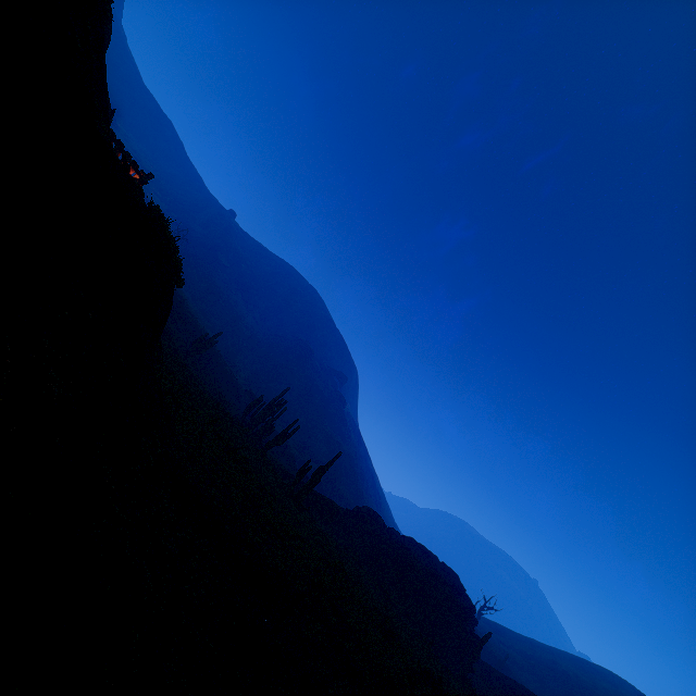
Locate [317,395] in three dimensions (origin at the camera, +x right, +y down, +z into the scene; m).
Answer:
(-6.65, 10.14, 74.62)

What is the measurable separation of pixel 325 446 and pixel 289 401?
10819mm

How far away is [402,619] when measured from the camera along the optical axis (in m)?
20.9

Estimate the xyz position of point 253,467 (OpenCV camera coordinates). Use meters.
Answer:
(-4.43, 5.61, 16.41)

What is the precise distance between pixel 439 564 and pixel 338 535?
10231 mm

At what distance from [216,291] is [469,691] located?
227 ft

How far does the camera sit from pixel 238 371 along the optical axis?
2375 inches

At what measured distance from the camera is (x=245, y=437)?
24.3 m

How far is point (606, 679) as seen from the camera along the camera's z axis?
64062mm

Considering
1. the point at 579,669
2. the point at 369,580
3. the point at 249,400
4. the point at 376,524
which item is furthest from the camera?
the point at 579,669

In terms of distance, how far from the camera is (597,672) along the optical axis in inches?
2564

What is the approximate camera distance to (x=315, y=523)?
20844 millimetres

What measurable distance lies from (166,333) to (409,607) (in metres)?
27.8

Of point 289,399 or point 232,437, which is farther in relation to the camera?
point 289,399

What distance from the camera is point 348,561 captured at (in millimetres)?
19500

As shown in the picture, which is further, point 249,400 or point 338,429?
point 338,429

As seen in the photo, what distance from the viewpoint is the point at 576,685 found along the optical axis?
56312 mm

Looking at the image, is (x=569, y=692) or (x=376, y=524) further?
(x=569, y=692)

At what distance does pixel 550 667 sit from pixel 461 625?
182ft

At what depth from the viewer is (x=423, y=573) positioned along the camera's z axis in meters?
25.6

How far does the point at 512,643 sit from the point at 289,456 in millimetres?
59523

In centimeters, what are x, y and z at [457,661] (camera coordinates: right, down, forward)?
(836, 2400, 2662)

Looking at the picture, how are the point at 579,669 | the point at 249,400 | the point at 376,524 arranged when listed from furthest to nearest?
1. the point at 579,669
2. the point at 249,400
3. the point at 376,524
